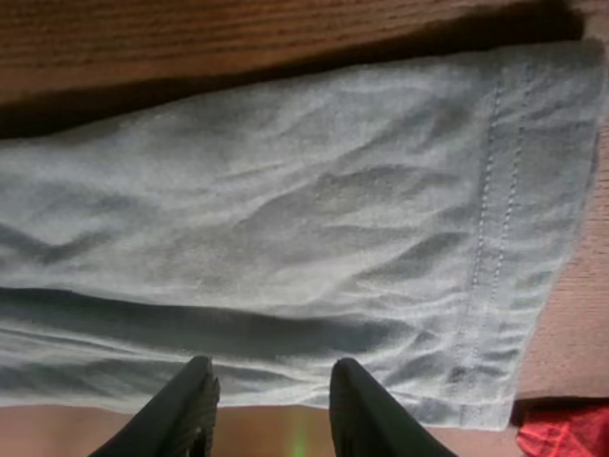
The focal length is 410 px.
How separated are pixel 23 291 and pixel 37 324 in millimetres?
14

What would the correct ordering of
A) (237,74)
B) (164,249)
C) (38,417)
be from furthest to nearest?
(38,417), (164,249), (237,74)

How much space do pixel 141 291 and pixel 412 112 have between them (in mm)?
112

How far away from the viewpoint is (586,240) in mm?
148

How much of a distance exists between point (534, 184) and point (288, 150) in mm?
70

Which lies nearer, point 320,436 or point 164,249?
point 164,249

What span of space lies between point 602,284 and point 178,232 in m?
0.158

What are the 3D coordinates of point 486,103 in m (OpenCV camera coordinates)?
(0.047, -0.032, 0.110)

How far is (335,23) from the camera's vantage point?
0.338 feet

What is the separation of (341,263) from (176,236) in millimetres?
58

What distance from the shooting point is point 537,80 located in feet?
0.338

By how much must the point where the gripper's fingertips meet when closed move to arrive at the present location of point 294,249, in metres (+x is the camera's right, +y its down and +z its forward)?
(0.004, -0.027, 0.047)

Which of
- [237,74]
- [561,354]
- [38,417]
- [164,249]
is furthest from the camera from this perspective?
[38,417]

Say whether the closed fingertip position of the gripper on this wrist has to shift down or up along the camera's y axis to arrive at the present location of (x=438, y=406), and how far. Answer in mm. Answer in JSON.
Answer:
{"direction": "down", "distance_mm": 49}

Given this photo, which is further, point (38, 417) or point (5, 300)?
point (38, 417)

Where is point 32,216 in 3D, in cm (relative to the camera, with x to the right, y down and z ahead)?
(-8.9, -0.4, 12.8)

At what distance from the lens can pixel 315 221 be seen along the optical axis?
13.6cm

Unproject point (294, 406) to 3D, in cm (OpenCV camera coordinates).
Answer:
(-0.6, 10.1, 23.4)

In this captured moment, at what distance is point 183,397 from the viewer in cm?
7.0

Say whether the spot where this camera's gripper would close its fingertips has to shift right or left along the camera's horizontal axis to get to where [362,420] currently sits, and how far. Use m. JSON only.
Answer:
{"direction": "right", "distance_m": 0.017}

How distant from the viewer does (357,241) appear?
0.457 feet

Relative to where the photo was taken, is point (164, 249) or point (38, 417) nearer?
point (164, 249)

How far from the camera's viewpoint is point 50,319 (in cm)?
15.7

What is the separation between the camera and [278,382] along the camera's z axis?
7.95 inches

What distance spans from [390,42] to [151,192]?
81 millimetres

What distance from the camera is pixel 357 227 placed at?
0.136m

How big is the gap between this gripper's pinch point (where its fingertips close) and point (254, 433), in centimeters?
19.3
